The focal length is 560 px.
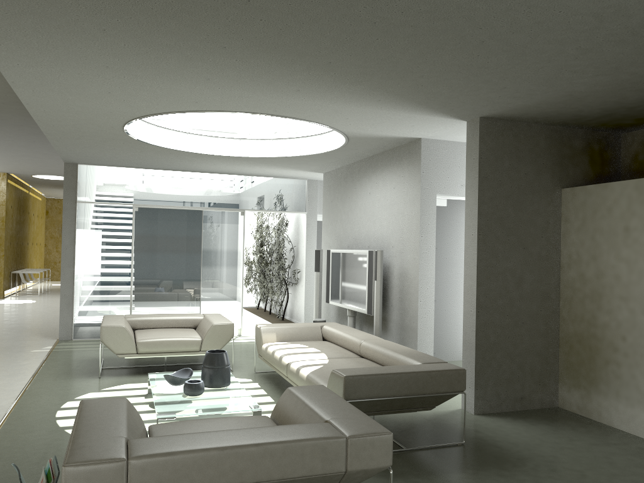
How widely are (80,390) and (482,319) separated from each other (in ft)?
13.1

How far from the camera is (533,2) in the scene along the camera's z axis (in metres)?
2.76

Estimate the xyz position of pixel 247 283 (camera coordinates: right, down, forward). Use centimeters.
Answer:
(-154, 87, 1155)

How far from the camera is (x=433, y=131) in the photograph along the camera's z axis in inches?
226

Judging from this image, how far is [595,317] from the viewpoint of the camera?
16.3 feet

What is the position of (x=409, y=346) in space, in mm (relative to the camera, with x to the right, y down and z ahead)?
(973, 1168, 6183)

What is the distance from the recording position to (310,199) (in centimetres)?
983

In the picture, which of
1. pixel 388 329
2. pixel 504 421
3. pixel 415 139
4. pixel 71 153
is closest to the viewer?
pixel 504 421

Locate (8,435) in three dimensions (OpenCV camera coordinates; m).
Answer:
(-2.37, 1.46, 4.21)

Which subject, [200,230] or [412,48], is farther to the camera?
[200,230]

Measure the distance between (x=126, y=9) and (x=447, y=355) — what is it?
489 centimetres

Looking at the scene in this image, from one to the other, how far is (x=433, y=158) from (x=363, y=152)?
3.88ft

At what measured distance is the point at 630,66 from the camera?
3660 millimetres

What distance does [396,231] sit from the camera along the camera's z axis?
6.56 metres

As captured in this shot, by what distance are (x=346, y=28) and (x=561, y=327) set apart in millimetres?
3685

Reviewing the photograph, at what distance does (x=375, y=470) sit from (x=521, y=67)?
2.71m

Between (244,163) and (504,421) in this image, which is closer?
(504,421)

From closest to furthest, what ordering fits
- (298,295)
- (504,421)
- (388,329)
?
(504,421) → (388,329) → (298,295)

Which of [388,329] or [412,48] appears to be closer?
[412,48]

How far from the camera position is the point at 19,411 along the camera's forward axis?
4.82 meters

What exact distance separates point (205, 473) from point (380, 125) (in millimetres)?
3935

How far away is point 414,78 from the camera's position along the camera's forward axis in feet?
13.1

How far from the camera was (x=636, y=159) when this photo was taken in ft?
18.0
